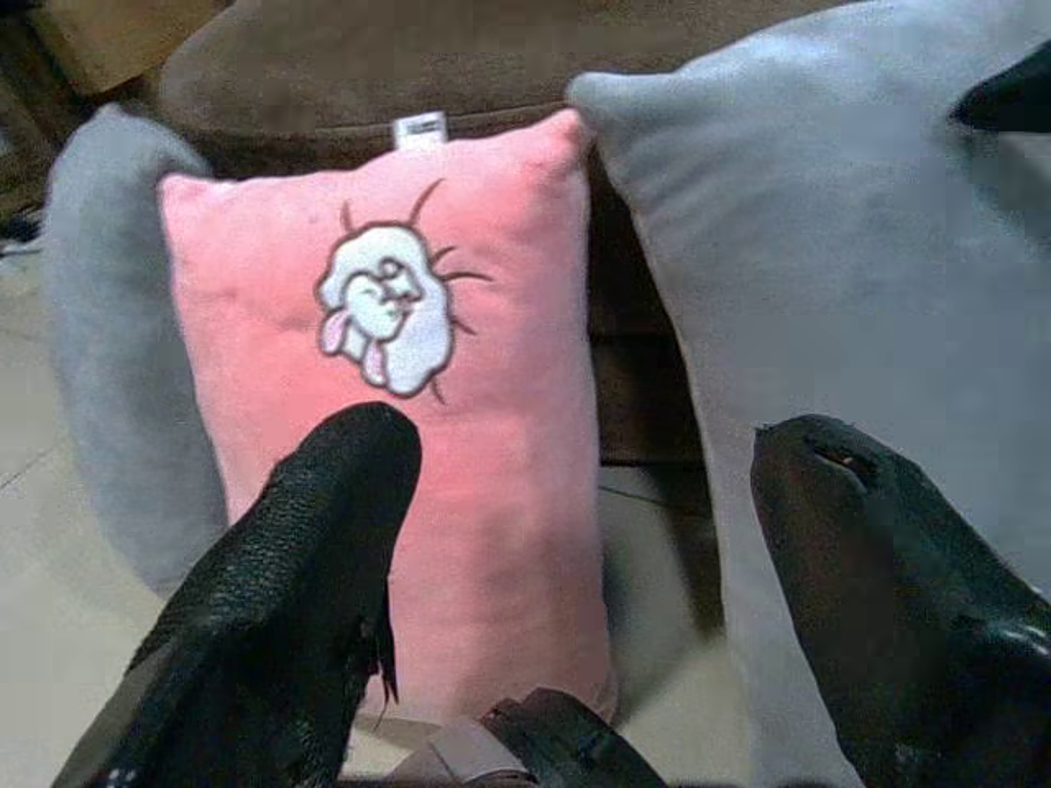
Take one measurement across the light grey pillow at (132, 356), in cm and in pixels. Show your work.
Actual size ≈ 40.2 cm
Endpoints: (120, 110), (144, 582)
Size in pixels = √((144 - 120)² + (582 - 110)²) = 473 px
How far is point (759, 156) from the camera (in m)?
0.26
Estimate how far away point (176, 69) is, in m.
0.54
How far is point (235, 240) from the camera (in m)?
0.37
